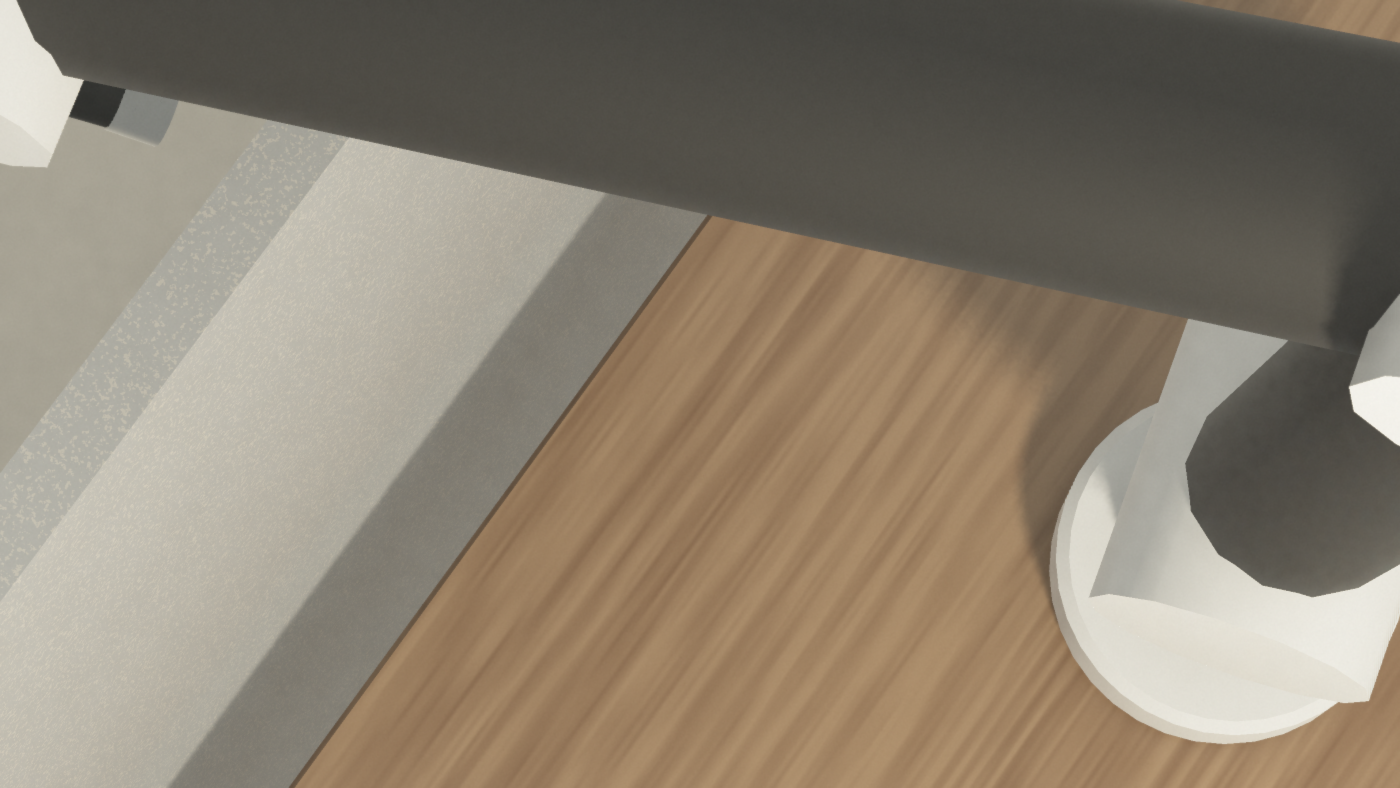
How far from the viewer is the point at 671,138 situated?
0.854 m

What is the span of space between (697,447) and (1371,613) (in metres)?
0.274

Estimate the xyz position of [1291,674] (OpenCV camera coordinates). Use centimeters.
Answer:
(17.5, 8.3, 116.9)

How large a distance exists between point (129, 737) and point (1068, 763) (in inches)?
12.18

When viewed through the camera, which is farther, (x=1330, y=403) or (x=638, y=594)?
(x=638, y=594)

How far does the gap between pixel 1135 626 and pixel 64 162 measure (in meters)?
1.179

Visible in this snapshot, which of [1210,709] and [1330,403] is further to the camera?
[1210,709]

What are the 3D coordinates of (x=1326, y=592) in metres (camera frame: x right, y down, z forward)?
(0.178, 0.057, 1.123)

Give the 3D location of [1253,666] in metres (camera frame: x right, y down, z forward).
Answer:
(0.166, 0.082, 1.180)

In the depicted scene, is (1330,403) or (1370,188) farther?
(1330,403)

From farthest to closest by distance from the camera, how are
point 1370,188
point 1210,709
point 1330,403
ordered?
point 1210,709 → point 1330,403 → point 1370,188

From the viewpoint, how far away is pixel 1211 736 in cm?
128.7

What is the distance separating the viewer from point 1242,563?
1121 mm

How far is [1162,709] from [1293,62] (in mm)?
492

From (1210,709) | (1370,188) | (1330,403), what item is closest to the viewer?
(1370,188)

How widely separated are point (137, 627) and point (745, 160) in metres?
0.368

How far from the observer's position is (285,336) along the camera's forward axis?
42.90 inches

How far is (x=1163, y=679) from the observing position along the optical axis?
1.277 m

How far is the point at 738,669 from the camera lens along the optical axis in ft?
4.312

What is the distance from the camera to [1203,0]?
1.358m

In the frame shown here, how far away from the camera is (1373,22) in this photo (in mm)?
1356

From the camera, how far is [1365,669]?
114.5cm

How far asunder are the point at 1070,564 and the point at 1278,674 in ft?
0.402
